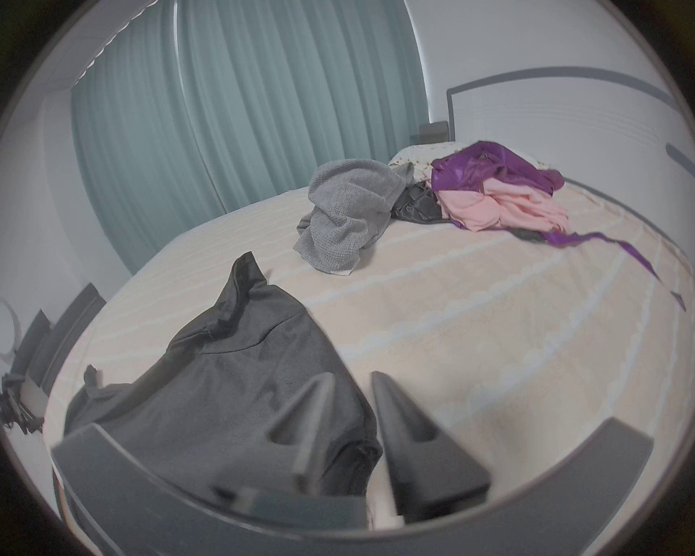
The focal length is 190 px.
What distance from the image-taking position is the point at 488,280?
175 mm

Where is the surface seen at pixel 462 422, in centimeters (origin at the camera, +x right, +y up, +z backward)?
(7.3, -9.1, -8.8)

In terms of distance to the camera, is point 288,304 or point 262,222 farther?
point 262,222

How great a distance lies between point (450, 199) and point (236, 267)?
0.345m

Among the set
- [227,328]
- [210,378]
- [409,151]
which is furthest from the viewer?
[409,151]

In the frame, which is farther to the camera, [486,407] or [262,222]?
[262,222]

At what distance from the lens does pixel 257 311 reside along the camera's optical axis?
201 millimetres

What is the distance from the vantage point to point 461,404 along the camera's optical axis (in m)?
0.097

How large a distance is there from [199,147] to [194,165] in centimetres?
14.9

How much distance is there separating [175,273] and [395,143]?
1.581m

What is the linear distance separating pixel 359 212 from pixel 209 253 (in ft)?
1.465

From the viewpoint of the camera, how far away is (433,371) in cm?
12.1

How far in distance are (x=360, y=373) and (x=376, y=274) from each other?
122 mm

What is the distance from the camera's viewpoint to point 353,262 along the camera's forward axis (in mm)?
235

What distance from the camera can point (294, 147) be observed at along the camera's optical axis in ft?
3.701

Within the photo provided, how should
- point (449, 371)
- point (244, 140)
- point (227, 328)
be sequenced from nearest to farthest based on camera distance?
point (449, 371), point (227, 328), point (244, 140)

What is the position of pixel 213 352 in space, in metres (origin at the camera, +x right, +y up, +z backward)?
(-0.144, -0.080, -0.167)

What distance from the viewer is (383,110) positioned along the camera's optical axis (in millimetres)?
1068

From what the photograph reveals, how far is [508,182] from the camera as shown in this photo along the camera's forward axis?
8.43 inches

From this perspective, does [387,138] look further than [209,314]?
Yes

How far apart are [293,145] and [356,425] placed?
4.902 ft

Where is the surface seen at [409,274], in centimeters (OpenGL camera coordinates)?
(7.2, 0.4, -21.2)

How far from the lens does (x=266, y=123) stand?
99.3 centimetres
